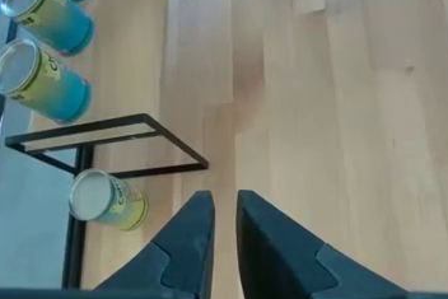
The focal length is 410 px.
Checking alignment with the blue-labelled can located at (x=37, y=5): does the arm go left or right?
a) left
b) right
a
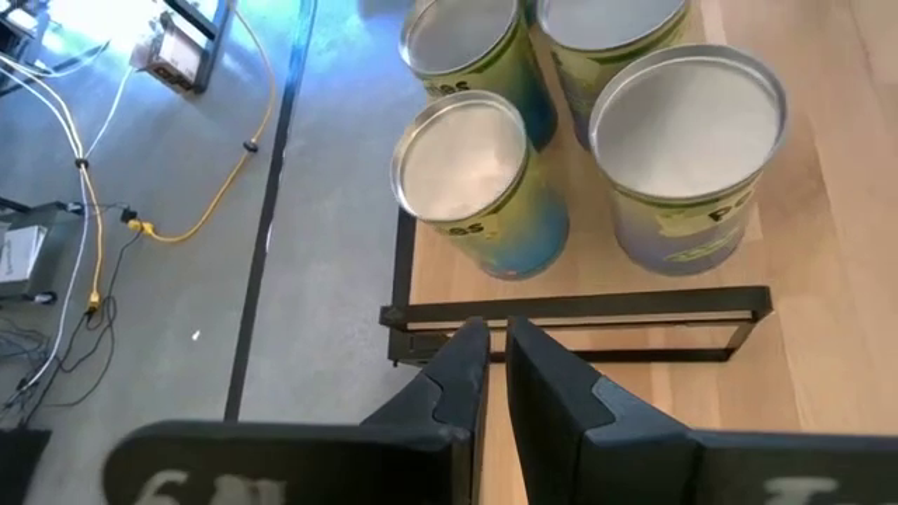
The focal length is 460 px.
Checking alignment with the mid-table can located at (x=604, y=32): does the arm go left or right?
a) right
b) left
a
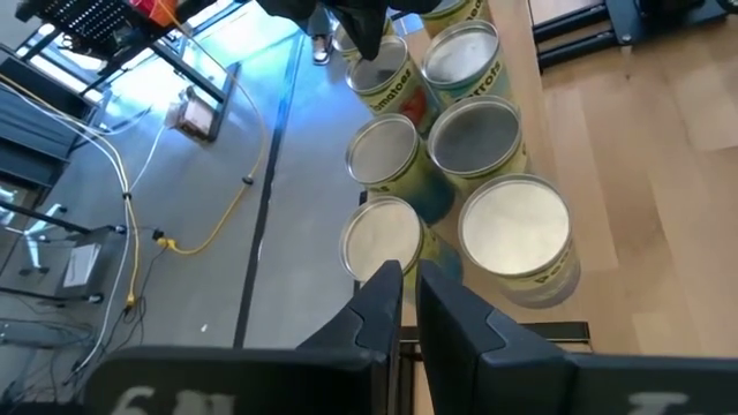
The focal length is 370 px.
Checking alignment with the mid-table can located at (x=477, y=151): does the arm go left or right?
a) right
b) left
a
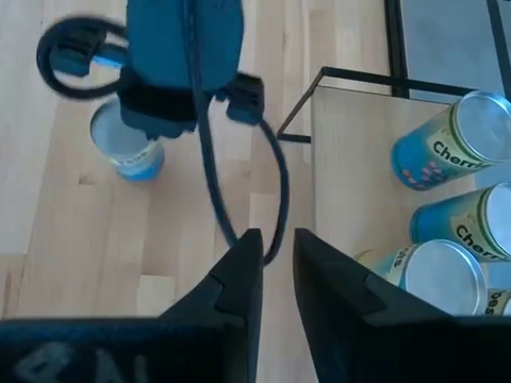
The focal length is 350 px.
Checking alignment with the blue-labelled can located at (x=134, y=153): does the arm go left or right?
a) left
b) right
a
